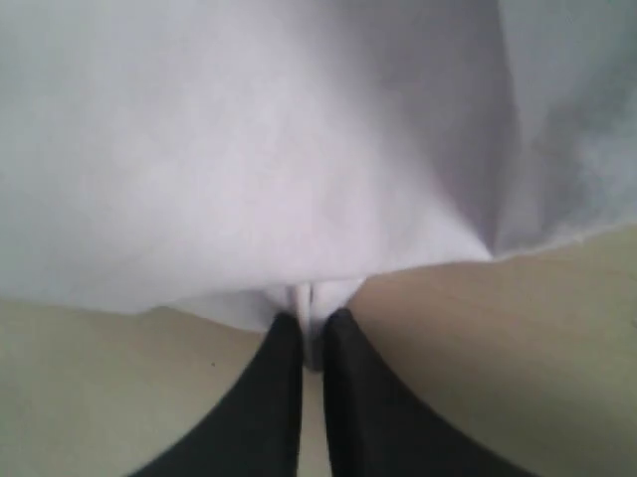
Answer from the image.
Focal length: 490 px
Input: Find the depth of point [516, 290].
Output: 9.9 centimetres
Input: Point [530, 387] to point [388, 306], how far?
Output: 3.4 centimetres
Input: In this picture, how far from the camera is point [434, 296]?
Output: 11.0 centimetres
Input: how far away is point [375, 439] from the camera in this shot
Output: 6.8 centimetres
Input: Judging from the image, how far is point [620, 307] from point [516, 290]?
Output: 1.8 centimetres
